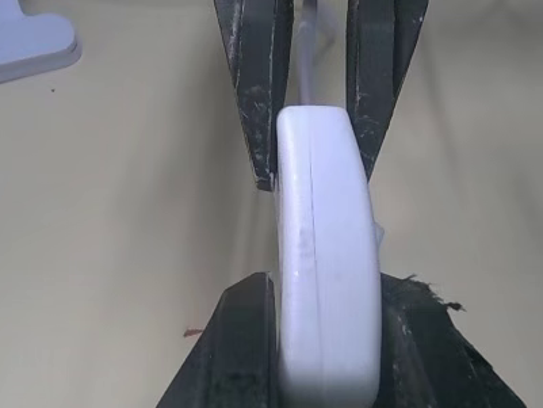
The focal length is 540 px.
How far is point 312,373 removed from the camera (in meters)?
0.07

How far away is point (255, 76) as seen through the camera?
0.10 meters

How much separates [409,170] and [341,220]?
0.16 meters

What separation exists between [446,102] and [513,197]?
66mm

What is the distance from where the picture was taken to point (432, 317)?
7.1cm

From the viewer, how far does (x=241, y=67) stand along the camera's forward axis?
10.6 centimetres

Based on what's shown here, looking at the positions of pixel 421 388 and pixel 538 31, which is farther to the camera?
pixel 538 31

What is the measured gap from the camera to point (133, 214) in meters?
0.22

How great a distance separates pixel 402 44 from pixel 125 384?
13.0cm

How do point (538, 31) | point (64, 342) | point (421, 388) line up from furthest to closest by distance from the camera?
point (538, 31), point (64, 342), point (421, 388)

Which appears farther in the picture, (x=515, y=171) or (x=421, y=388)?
(x=515, y=171)

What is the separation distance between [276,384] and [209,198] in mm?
159

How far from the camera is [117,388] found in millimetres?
167

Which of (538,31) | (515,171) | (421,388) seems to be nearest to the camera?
(421,388)

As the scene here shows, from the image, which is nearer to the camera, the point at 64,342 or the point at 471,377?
the point at 471,377

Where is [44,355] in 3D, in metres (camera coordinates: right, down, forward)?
(-0.076, 0.051, 0.175)

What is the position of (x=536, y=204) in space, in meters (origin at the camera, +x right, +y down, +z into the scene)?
(0.109, 0.000, 0.219)

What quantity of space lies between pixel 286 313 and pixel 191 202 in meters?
0.15

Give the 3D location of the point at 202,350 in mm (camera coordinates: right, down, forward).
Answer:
(-9, 19, 69)

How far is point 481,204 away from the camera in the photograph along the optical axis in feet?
0.71

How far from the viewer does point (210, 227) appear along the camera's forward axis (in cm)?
21.2

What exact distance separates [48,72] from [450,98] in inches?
8.41

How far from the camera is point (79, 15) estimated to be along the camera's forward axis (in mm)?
334
